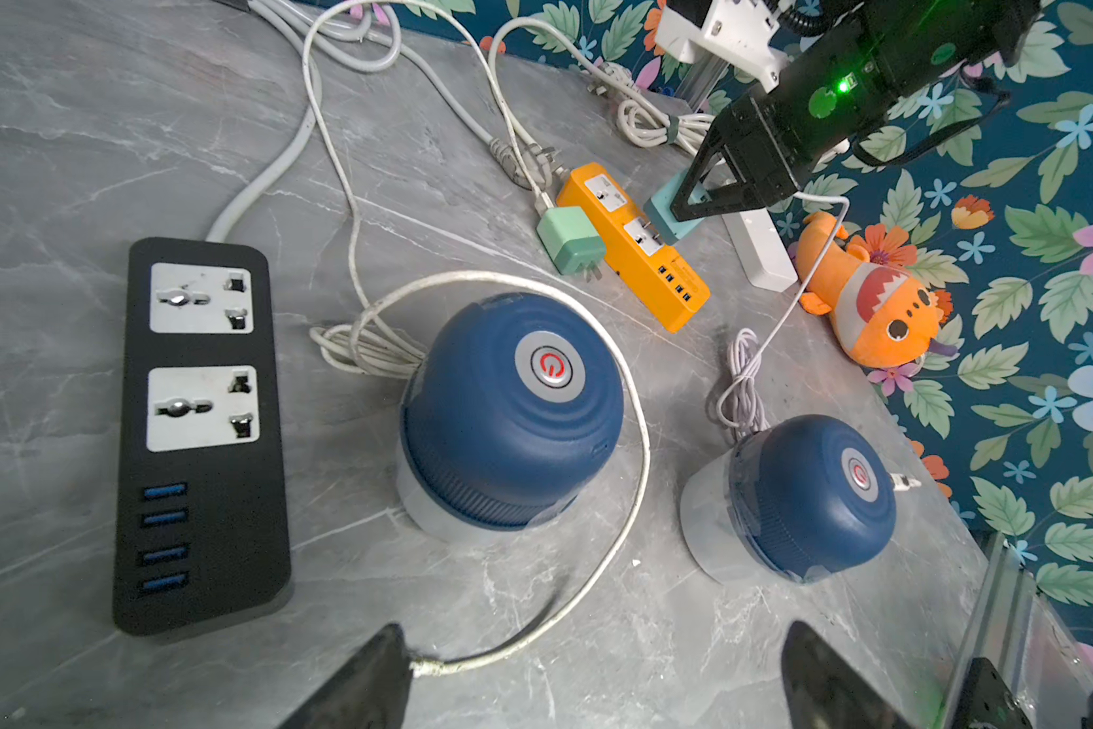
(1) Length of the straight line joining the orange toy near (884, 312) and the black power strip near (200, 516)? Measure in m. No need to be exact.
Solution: Best guess: 0.61 meters.
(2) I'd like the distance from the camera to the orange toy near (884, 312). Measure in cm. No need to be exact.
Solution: The orange toy near (884, 312) sits about 51 centimeters away.
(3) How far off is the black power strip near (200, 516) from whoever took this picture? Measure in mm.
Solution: Estimated at 163 millimeters.
